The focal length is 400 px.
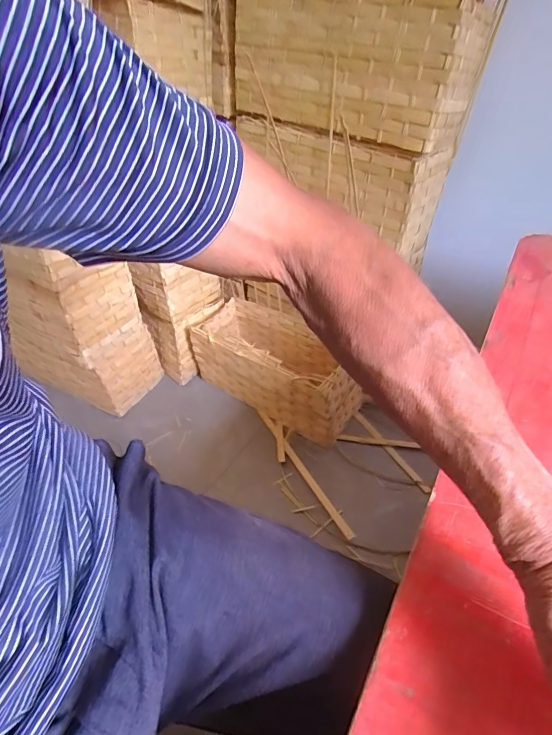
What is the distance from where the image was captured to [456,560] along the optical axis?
0.993 ft

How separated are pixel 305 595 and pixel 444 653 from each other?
0.096m

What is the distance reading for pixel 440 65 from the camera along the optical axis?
670mm

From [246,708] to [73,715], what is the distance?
126mm

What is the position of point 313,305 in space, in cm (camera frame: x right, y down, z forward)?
(2.5, -4.1, 26.5)

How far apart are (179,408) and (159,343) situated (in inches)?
7.80

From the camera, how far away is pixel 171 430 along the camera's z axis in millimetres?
1021

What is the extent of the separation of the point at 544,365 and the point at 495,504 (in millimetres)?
301

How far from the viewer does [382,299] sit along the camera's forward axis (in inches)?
9.43

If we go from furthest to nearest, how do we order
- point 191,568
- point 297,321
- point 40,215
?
1. point 297,321
2. point 191,568
3. point 40,215

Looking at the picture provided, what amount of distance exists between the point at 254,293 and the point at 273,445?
16.96 inches

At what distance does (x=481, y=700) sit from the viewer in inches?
9.68

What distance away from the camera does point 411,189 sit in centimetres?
71.3

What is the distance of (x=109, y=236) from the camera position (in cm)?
20.6

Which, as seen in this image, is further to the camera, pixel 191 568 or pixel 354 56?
pixel 354 56

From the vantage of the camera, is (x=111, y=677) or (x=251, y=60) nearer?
(x=111, y=677)

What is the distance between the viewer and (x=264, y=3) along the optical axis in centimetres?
74.6

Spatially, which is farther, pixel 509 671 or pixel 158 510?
pixel 158 510

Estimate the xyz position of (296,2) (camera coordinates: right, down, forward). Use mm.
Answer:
(38, -657, 723)

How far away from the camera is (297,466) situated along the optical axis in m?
0.944

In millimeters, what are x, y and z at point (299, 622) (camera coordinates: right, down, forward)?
(17, 182, 286)

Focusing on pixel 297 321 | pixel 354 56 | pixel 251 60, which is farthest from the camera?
pixel 297 321

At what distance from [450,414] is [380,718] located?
0.187 m
